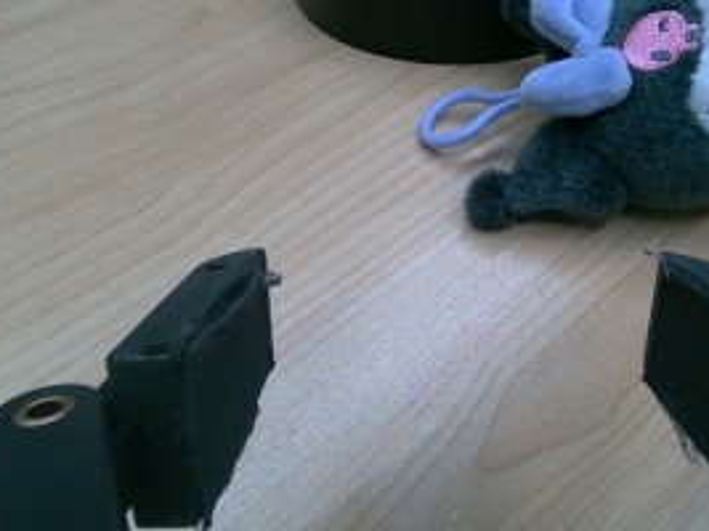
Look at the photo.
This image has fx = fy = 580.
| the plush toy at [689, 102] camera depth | 139 mm |
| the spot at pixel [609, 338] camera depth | 144 mm |
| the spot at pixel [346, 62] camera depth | 228 mm |
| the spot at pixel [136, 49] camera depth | 245 mm |
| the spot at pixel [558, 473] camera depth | 126 mm |
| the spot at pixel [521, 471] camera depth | 127 mm |
